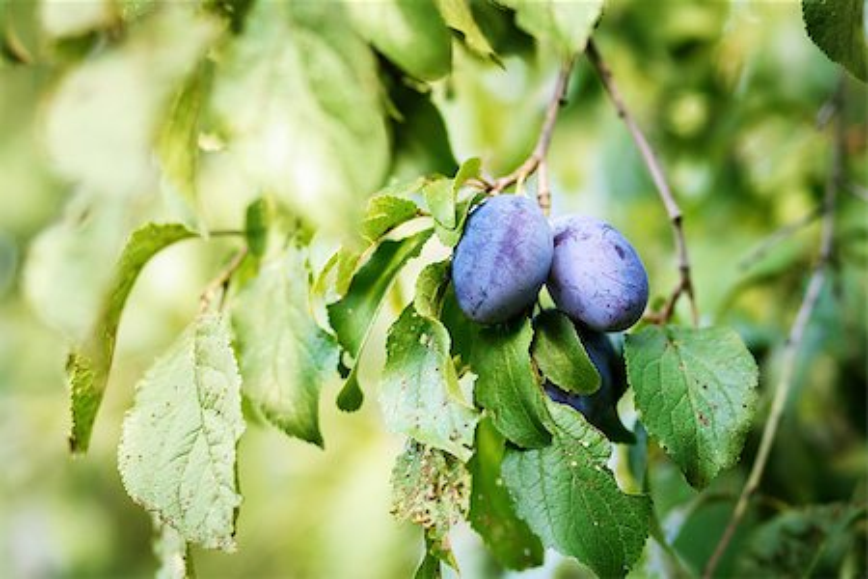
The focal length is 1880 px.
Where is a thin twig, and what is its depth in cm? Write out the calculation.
Pixel: (658, 184)
Opposite edges: (593, 41), (697, 323)
Size in the image = sqrt((697 - 593)**2 + (323 - 41)**2) = 301 px
Real size ~ 11.1 cm
Depth = focal length * real size / size in the image = 1880 * 11.1 / 301 = 69.3 cm
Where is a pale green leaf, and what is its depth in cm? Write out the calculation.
Pixel: (188, 437)
Opposite edges: (184, 539), (197, 319)
Size in the image = sqrt((197 - 184)**2 + (539 - 319)**2) = 220 px
Real size ~ 6.9 cm
Depth = focal length * real size / size in the image = 1880 * 6.9 / 220 = 59.0 cm
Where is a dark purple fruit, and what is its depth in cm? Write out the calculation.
Pixel: (502, 259)
Opposite edges: (481, 323), (523, 197)
Size in the image = sqrt((523 - 481)**2 + (323 - 197)**2) = 133 px
Real size ~ 4.1 cm
Depth = focal length * real size / size in the image = 1880 * 4.1 / 133 = 58.0 cm
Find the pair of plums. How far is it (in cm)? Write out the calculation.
Pixel: (546, 259)
Opposite edges: (456, 248), (647, 286)
Size in the image = sqrt((647 - 456)**2 + (286 - 248)**2) = 195 px
Real size ~ 6.1 cm
Depth = focal length * real size / size in the image = 1880 * 6.1 / 195 = 58.8 cm
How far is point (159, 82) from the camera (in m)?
0.610
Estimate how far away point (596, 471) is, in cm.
59.3
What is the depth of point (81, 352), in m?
0.614
